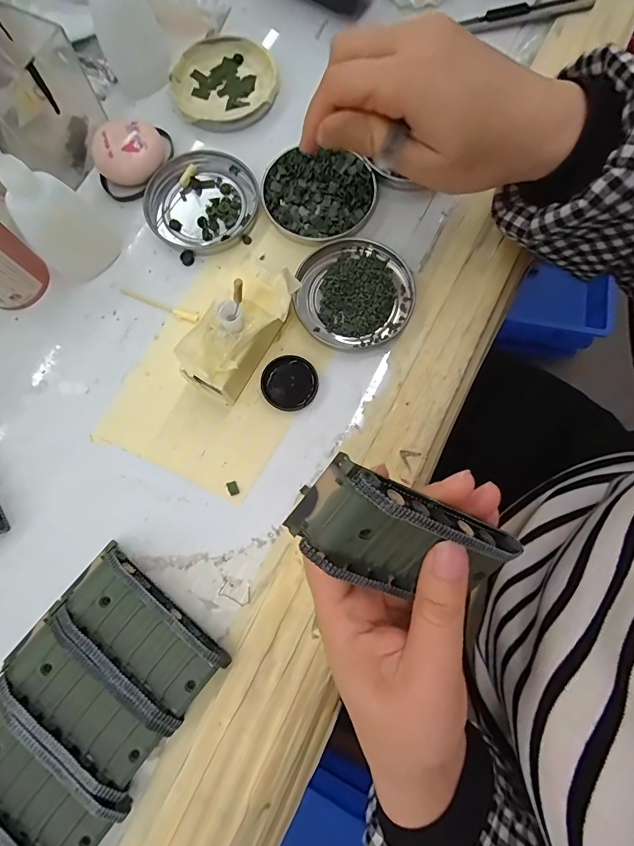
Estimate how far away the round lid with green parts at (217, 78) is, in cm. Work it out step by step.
Edges: (170, 83), (278, 83)
Real size ≈ 8.4 cm
Size in pixels = 278 - 170 = 108 px
Focal length ≈ 410 px
Depth = focal length × real size / size in pixels = 410 × 8.4 / 108 = 31.9 cm
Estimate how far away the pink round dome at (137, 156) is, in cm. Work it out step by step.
Edges: (91, 153), (173, 153)
Real size ≈ 5.8 cm
Size in pixels = 173 - 91 = 82 px
Depth = focal length × real size / size in pixels = 410 × 5.8 / 82 = 29.0 cm
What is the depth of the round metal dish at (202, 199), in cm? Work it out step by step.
Edges: (142, 202), (259, 202)
Real size ≈ 8.4 cm
Size in pixels = 259 - 142 = 117 px
Depth = focal length × real size / size in pixels = 410 × 8.4 / 117 = 29.4 cm
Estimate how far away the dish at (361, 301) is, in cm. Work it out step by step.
Edges: (293, 295), (415, 295)
Real size ≈ 8.2 cm
Size in pixels = 415 - 293 = 122 px
Depth = focal length × real size / size in pixels = 410 × 8.2 / 122 = 27.6 cm
